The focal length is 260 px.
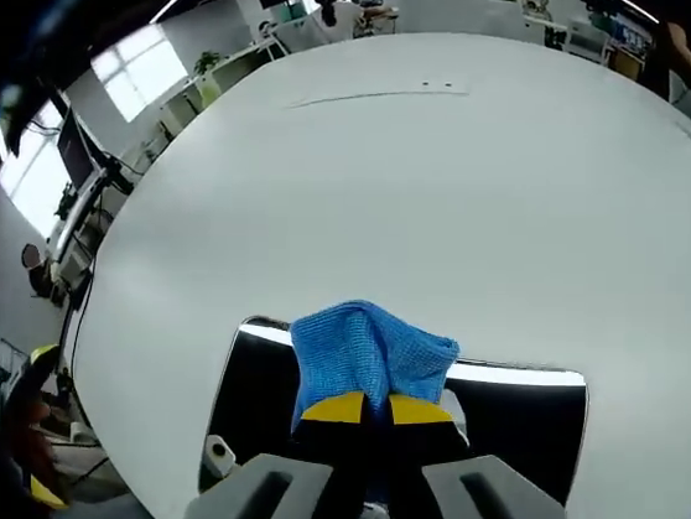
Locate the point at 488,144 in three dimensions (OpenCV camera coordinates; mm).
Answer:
(140, -119, 214)

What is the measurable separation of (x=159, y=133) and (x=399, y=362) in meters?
5.415

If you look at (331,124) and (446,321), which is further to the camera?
(331,124)

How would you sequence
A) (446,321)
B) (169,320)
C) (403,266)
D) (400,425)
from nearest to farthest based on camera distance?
(400,425) → (446,321) → (403,266) → (169,320)

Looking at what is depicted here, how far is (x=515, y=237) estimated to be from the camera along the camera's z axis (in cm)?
15.8

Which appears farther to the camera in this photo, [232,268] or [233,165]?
[233,165]

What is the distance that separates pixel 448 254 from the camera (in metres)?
0.165

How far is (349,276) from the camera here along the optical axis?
17.6 centimetres

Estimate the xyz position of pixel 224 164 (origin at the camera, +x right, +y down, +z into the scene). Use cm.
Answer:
(-17.0, -13.5, 32.1)

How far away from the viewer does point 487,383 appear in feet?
0.367

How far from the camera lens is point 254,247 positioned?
8.51 inches

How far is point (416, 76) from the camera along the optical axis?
33.8 centimetres

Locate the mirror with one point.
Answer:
(514,423)

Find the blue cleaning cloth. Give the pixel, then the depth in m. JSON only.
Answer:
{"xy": [370, 352], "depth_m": 0.105}

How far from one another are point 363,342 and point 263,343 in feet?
0.282

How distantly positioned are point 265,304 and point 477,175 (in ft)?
0.661

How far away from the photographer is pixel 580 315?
0.115 meters

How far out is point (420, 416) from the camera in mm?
83

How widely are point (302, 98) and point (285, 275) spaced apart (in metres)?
0.342
